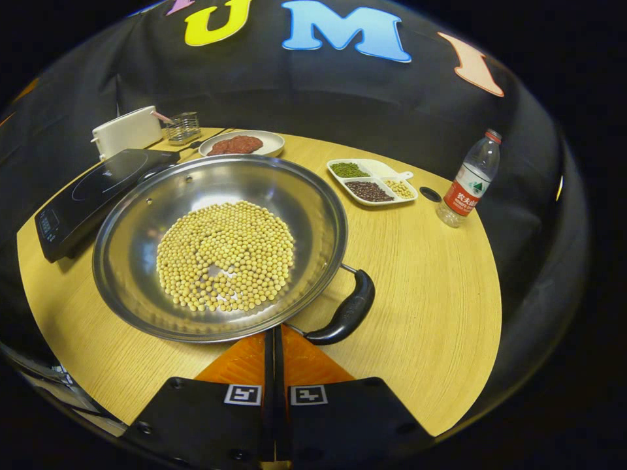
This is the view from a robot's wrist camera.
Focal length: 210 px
Which of these is closer to the viewer: the surface at (x=380, y=173) or the surface at (x=169, y=261)? Tell me briefly.

Should be the surface at (x=169, y=261).

How far back from the lens is the surface at (x=430, y=227)? A rough figure will do. Tell me briefly.

That's 34cm.

I'm wondering how far the surface at (x=380, y=173) is from the surface at (x=241, y=361). A rough figure will do. Tell me briefly.

45cm

Depth estimate for the surface at (x=390, y=98), please. A rough figure will do. Tell me briefly.

I'd say 43cm.

If I'm looking through this camera, how far away is the surface at (x=125, y=237)? A rough figure will do. Tell me briefly.

17cm from the camera.

What's the camera's distance to the surface at (x=110, y=194)? A rough figure will do. Tell me briefly.

Somewhere near 22cm.

How long would a straight line from the surface at (x=430, y=227) to the surface at (x=110, y=194) be? A rough figure will do. Tell me briefly.

56cm or so.

From where this photo was taken, how far away is the surface at (x=241, y=361)? A rough figure will do. Tell me briefly.

Depth: 9cm.

